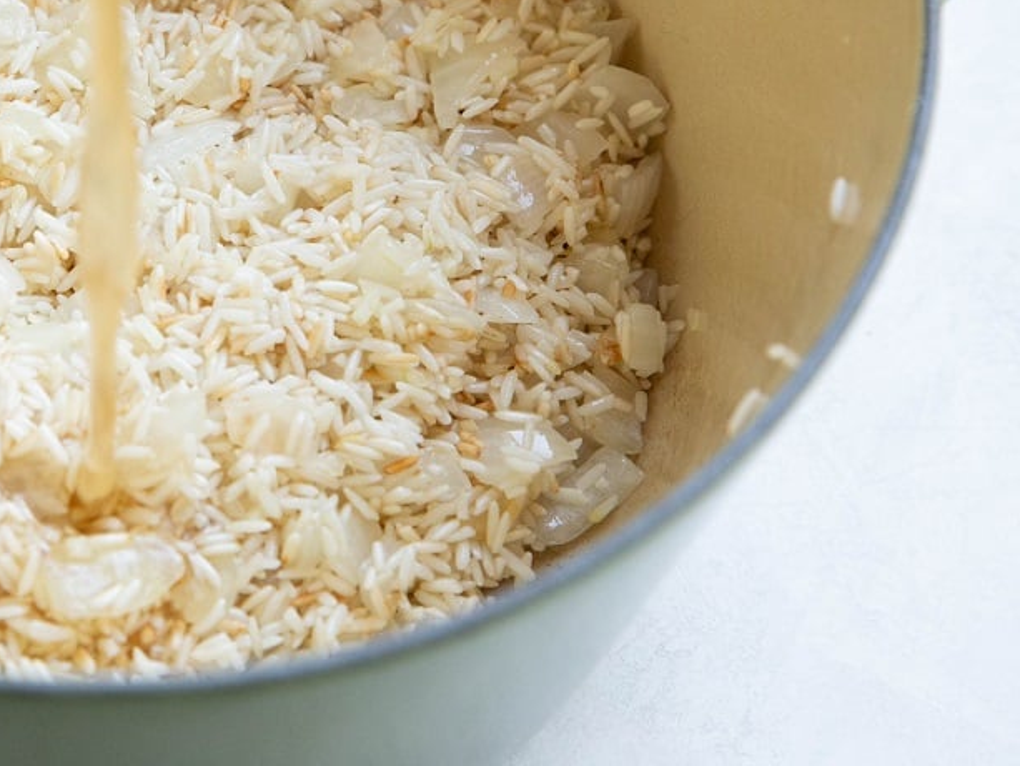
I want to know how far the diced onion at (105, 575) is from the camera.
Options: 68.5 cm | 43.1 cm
43.1 cm
